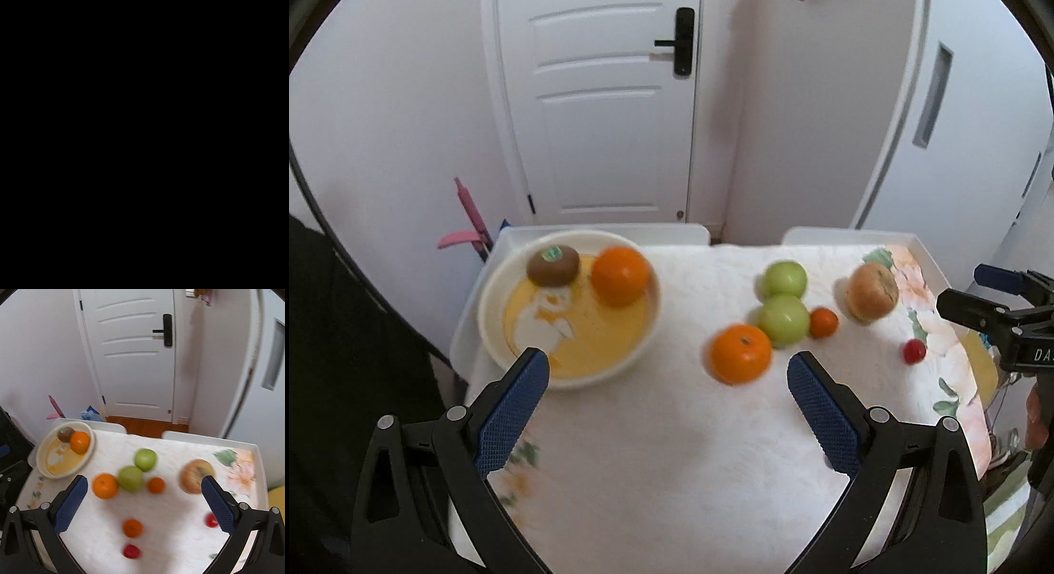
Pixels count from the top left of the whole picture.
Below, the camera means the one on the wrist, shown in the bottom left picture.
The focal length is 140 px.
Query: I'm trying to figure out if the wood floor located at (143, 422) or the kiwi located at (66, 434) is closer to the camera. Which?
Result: Pretty sure it's the kiwi.
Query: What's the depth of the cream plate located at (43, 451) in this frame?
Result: That's 33.3 cm.
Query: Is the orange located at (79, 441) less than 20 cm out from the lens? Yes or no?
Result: No
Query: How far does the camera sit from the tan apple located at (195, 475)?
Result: Depth: 21.6 cm.
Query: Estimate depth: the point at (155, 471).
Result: It's about 29.2 cm away.
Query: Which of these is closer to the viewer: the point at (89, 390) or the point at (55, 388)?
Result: Pretty sure it's the point at (55, 388).
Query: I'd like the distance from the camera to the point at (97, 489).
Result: 23.4 cm or so.
